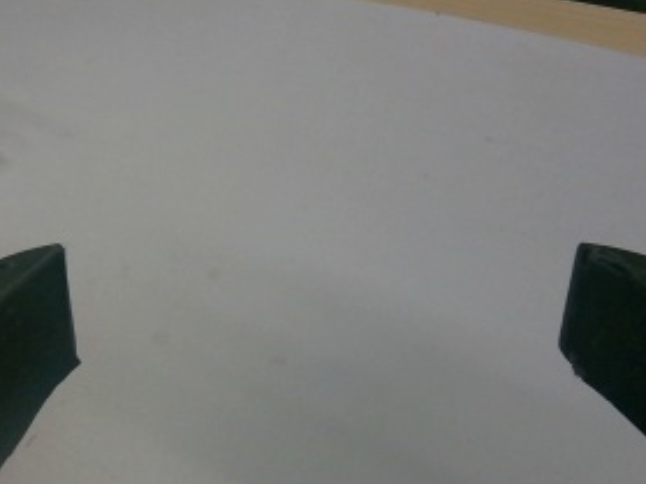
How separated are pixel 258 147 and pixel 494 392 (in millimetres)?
188

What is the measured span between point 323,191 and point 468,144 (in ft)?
0.316

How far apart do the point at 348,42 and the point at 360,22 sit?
29 millimetres

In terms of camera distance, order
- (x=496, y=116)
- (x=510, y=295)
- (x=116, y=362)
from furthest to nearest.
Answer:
1. (x=496, y=116)
2. (x=510, y=295)
3. (x=116, y=362)

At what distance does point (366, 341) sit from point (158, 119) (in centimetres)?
20.1

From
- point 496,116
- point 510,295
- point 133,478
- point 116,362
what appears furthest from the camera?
point 496,116

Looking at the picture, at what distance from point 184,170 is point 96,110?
9.0 centimetres

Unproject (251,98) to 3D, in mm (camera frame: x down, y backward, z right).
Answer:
(-98, -337, -49)

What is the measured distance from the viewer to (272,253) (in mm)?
267

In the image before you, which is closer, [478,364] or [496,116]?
[478,364]

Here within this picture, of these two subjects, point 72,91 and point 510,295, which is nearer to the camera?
point 510,295

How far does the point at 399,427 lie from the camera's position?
0.220m

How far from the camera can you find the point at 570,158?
12.28 inches

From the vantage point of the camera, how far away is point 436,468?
211 mm

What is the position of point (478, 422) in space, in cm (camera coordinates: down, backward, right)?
(7.6, -22.3, 6.5)

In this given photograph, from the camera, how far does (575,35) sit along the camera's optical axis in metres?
0.417

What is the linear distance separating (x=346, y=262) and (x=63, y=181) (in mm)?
178

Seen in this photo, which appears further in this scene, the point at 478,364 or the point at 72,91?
the point at 72,91

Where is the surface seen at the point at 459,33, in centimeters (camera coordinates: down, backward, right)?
(-15.5, -38.3, 10.1)

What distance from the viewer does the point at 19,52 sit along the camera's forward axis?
0.364 meters

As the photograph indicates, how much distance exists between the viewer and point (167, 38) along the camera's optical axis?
1.234 feet

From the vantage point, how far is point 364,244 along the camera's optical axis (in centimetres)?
27.3

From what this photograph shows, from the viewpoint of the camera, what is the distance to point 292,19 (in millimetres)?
390
